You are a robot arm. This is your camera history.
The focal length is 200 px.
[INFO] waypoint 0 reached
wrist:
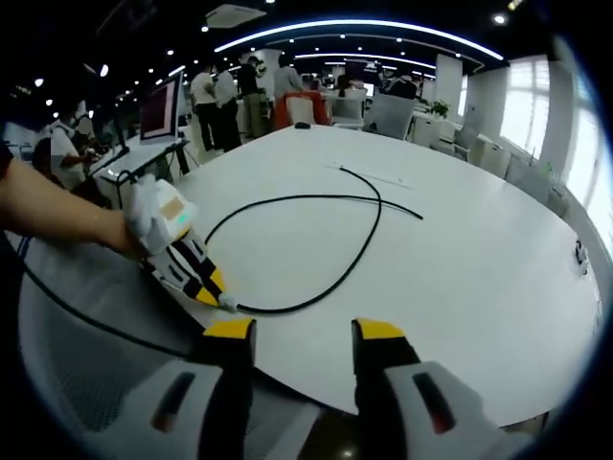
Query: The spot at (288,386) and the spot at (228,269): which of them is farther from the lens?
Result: The spot at (228,269)
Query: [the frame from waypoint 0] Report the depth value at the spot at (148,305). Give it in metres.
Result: 0.259 m
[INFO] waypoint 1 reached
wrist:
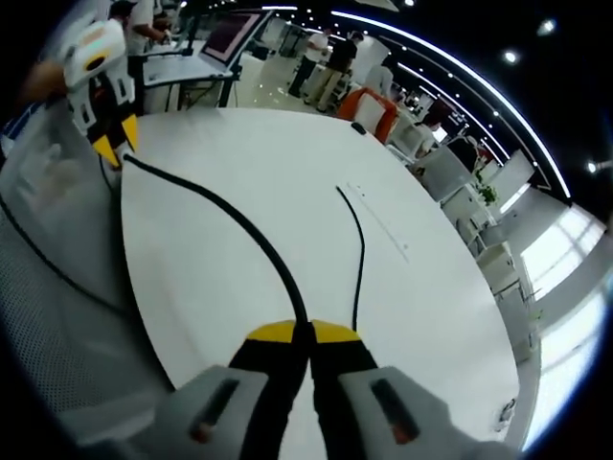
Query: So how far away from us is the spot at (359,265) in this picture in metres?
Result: 0.414 m
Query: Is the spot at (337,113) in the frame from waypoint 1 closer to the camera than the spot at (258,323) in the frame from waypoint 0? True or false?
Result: False
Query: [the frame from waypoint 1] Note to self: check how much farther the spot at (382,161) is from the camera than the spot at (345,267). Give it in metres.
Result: 0.464 m
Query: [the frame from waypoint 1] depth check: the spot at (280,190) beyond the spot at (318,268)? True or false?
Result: True
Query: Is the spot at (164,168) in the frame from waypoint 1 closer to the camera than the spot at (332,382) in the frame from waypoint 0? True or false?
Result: False
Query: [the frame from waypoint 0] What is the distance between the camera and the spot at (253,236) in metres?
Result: 0.392 m
